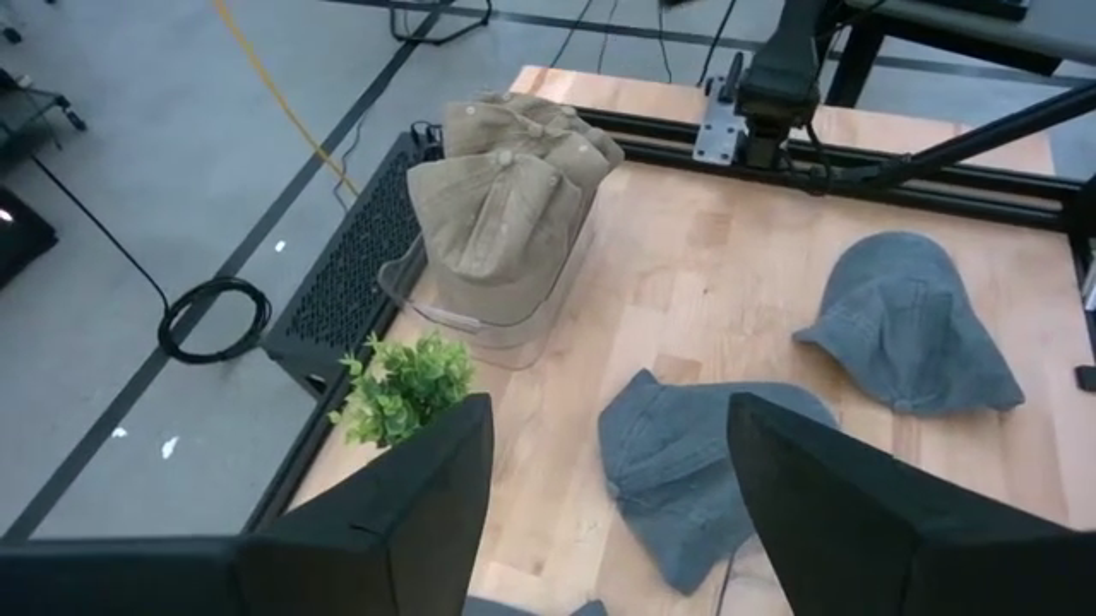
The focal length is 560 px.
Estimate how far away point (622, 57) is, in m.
2.49
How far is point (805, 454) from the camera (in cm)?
7.8
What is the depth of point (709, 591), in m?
0.47
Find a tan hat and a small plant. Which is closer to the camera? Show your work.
Tan hat: at (497, 202), depth ≈ 53.8 cm
Small plant: at (416, 384), depth ≈ 44.0 cm
Comparison: 44.0 < 53.8
Answer: small plant
